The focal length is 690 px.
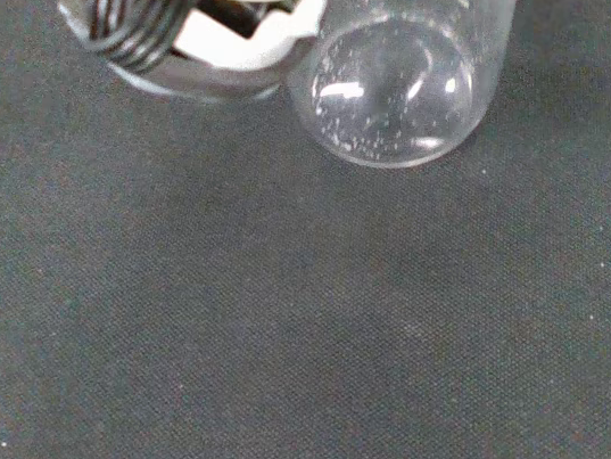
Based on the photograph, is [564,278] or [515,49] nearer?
[564,278]

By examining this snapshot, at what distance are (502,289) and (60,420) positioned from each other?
0.323 ft

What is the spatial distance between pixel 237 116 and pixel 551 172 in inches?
3.09

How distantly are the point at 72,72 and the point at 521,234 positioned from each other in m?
0.124

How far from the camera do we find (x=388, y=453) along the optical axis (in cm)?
13.9

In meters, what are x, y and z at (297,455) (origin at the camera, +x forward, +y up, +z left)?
(0.140, -0.046, 0.002)

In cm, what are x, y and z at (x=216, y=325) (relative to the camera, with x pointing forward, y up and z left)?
(15.5, -2.1, 2.0)

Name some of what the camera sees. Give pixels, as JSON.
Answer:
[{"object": "beaker", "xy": [398, 82]}]

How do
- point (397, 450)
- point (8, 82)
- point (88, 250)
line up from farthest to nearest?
1. point (8, 82)
2. point (88, 250)
3. point (397, 450)

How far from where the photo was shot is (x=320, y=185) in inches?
6.60

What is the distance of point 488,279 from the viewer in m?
0.153

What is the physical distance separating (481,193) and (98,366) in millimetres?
95

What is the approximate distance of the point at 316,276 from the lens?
157 mm

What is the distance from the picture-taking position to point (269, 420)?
14.4 centimetres

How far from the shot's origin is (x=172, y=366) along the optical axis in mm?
151

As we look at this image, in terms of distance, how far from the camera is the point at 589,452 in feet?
0.444

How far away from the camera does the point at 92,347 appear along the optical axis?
6.10 inches

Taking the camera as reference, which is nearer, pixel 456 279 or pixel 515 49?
pixel 456 279
